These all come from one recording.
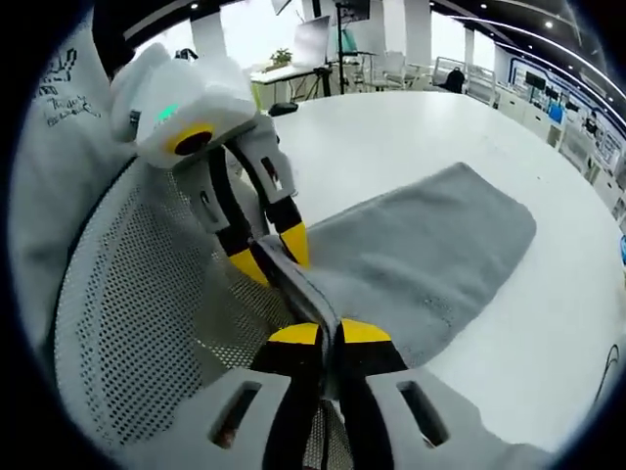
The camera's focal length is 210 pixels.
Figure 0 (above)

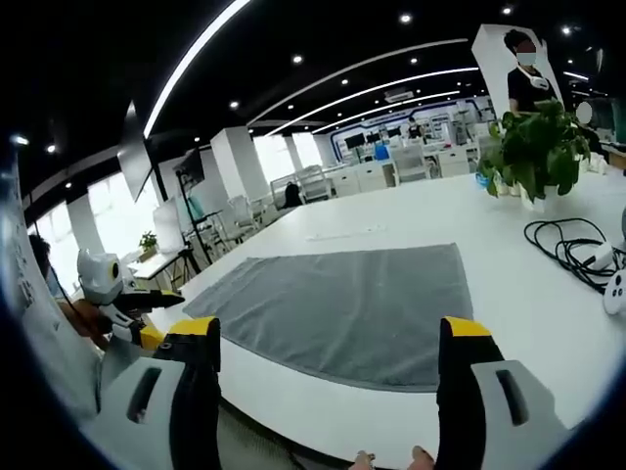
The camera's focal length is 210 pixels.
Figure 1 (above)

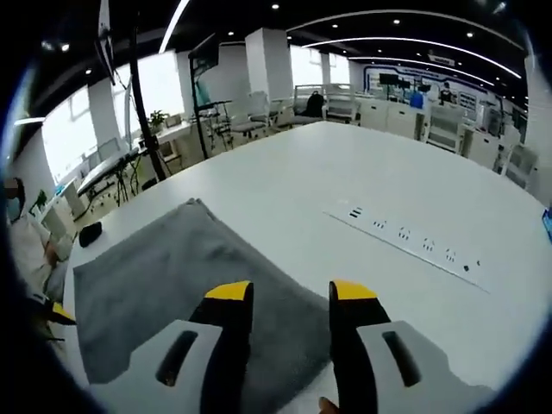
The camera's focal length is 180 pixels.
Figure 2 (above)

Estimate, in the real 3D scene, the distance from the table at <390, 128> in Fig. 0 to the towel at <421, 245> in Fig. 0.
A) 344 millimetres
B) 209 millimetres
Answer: A
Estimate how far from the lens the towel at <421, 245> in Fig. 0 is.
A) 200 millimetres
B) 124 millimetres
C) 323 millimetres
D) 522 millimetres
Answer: A
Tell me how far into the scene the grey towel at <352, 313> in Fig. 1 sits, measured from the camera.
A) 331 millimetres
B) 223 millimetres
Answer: A
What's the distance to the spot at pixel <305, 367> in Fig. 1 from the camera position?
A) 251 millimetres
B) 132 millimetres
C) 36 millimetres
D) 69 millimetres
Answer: A
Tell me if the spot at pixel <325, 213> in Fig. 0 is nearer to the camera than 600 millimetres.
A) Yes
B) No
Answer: A
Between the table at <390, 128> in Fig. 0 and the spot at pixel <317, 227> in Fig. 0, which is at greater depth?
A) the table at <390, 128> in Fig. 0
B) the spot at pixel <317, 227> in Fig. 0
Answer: A
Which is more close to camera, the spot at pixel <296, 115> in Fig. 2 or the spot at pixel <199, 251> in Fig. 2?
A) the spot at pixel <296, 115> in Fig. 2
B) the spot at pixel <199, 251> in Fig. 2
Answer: B
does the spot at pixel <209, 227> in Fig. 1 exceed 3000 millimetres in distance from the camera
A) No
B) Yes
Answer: A
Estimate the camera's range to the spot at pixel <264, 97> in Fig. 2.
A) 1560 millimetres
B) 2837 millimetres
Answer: B
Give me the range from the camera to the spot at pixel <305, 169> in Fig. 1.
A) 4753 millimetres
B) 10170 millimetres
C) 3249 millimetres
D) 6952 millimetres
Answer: C
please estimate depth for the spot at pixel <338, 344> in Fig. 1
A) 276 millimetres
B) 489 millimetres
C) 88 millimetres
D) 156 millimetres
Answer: A
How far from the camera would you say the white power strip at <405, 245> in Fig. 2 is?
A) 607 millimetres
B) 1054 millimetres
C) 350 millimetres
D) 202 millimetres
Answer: D
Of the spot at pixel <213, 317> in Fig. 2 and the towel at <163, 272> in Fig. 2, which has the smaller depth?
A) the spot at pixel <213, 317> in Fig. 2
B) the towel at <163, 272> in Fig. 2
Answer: A
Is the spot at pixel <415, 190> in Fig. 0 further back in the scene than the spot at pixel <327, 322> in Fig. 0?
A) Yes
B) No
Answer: A
